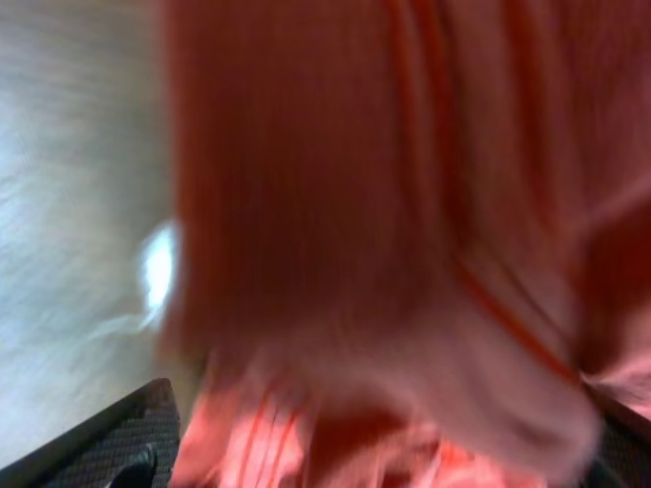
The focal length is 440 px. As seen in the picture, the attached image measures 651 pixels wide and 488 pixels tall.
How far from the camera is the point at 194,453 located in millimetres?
121

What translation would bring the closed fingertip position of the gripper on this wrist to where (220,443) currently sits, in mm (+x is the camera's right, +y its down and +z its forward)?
(-35, 18, 23)

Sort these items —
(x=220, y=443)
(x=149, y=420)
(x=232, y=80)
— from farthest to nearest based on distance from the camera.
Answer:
(x=220, y=443) → (x=149, y=420) → (x=232, y=80)

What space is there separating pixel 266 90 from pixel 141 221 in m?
0.032

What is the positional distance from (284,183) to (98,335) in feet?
0.179

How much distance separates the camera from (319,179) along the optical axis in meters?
0.072

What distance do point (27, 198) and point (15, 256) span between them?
0.014m

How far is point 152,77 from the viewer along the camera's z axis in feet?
0.207

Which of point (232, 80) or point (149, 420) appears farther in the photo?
point (149, 420)

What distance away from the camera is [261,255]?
0.268 feet

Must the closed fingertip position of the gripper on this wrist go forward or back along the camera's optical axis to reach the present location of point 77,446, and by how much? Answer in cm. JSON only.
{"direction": "back", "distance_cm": 2.6}

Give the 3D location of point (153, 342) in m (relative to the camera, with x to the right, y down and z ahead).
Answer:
(-0.036, 0.021, 0.097)

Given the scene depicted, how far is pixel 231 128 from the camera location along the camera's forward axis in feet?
0.220

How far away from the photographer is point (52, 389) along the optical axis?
0.106 m

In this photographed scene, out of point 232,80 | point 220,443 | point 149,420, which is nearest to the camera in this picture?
point 232,80

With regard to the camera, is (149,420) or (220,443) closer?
(149,420)

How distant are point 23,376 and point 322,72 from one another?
0.307 ft

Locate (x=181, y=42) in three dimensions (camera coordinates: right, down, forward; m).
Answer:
(-0.019, -0.027, 0.060)

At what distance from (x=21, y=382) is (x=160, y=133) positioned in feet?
0.240

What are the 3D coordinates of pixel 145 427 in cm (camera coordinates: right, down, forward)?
(-3.3, 3.4, 8.5)

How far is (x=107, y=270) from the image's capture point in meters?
0.085

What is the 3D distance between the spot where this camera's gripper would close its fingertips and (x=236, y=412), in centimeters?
3.4

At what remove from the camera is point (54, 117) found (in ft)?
0.218

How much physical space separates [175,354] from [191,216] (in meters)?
0.038

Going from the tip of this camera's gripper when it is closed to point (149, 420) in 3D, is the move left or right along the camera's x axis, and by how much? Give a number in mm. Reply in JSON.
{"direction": "left", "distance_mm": 42}

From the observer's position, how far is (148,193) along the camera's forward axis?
0.245 ft
